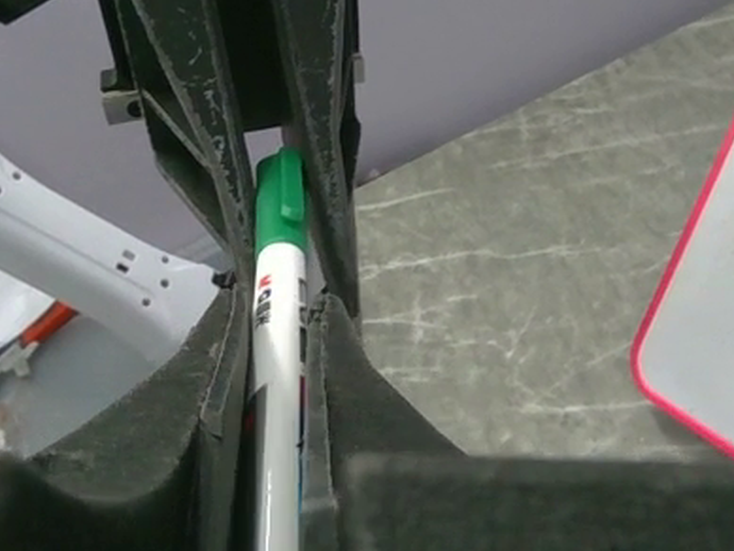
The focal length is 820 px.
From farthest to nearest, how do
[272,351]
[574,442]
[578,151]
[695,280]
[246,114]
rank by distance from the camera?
[578,151] → [574,442] → [695,280] → [246,114] → [272,351]

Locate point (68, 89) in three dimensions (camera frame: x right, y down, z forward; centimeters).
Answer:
(-28.5, -17.7, 75.4)

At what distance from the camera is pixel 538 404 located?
0.56 metres

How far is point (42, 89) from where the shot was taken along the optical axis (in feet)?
2.47

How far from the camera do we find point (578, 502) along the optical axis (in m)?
0.03

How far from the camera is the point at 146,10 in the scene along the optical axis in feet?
0.60

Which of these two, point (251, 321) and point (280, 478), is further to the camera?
point (251, 321)

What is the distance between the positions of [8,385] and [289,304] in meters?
0.90

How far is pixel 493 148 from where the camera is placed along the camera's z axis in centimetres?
74.3

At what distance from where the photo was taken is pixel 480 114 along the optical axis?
0.80 m

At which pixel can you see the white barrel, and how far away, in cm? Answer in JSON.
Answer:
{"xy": [276, 400], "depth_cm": 12.1}

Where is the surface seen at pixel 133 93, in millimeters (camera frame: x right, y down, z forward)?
(-68, -53, 231)

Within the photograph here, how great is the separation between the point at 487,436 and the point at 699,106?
307 mm

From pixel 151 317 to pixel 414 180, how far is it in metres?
0.33

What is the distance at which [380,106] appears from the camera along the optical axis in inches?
31.07

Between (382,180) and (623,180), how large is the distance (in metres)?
0.25

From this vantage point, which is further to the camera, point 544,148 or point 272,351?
point 544,148

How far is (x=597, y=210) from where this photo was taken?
0.64 meters
